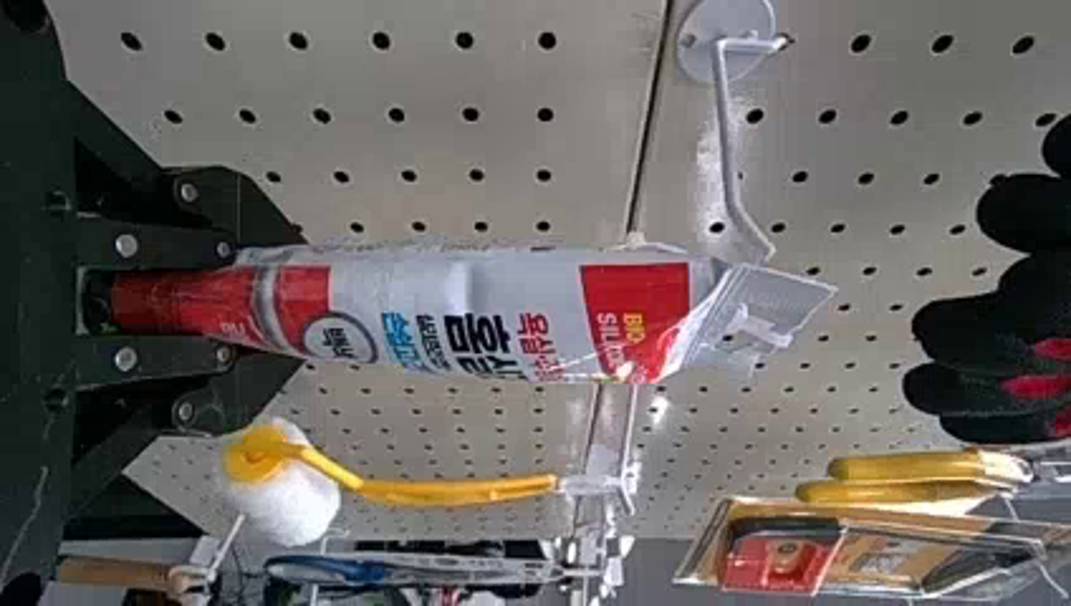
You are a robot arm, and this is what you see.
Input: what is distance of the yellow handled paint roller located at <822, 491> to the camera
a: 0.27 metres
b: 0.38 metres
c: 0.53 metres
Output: a
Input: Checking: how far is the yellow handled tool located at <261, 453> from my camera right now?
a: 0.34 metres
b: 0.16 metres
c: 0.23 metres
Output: c
